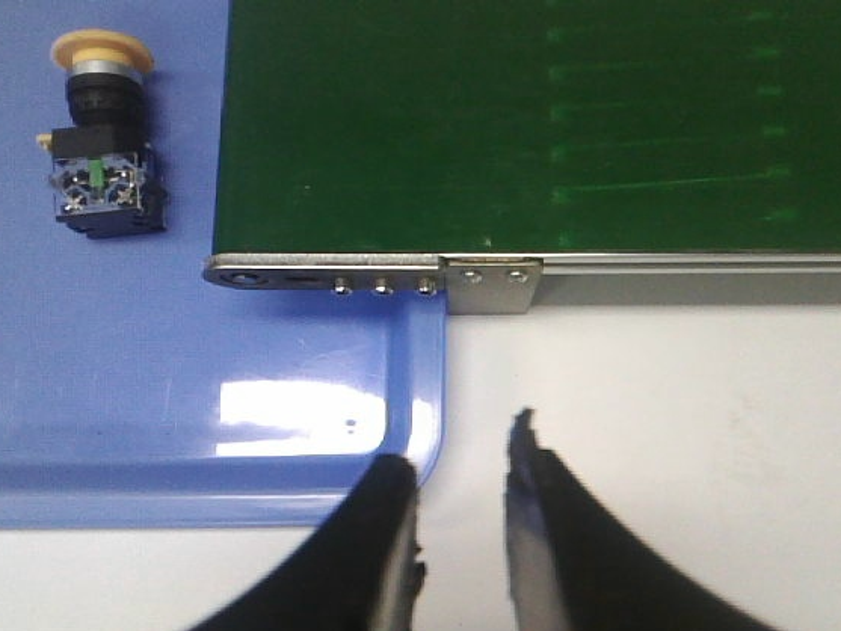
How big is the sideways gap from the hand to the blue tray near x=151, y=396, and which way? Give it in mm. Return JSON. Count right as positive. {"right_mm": -121}
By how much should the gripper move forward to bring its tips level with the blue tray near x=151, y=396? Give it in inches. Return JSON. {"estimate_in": 6.9}
